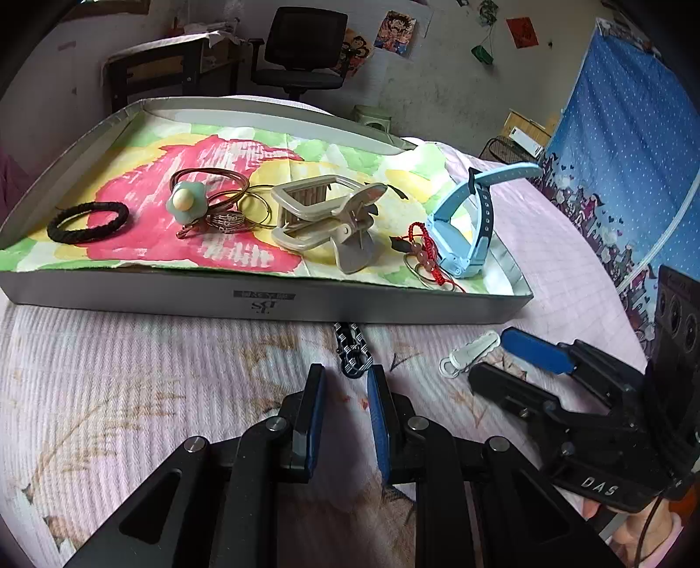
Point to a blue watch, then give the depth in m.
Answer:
(468, 219), 0.230 m

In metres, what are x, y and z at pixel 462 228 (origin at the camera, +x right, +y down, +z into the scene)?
(0.110, -0.072, 0.230)

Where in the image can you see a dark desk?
(176, 64)

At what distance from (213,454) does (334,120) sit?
1.055 feet

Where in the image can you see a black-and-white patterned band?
[353, 350]

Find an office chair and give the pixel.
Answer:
(302, 49)

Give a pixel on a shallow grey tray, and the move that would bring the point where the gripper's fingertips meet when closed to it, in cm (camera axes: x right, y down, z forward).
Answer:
(271, 301), offset (-2.9, -3.6, -2.8)

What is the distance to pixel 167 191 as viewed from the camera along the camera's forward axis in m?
0.142

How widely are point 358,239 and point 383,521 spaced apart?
136 mm

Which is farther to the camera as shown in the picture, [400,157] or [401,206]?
[400,157]

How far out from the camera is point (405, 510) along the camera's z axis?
7.9 cm

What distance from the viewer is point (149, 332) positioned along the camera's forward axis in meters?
0.091

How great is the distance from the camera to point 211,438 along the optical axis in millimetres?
76

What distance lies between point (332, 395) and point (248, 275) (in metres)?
0.058

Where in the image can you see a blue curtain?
(625, 144)

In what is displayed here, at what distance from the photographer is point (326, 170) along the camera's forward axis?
222 mm

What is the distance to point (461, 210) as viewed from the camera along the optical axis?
0.237 m

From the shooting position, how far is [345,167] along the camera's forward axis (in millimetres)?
240

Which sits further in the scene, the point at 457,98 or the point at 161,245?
the point at 457,98

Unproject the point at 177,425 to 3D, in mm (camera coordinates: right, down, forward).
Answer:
(-58, 42, 73)

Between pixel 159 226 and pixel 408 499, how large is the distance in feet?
0.588

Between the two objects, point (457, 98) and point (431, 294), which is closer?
point (431, 294)

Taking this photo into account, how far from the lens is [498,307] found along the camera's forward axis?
15.3 cm
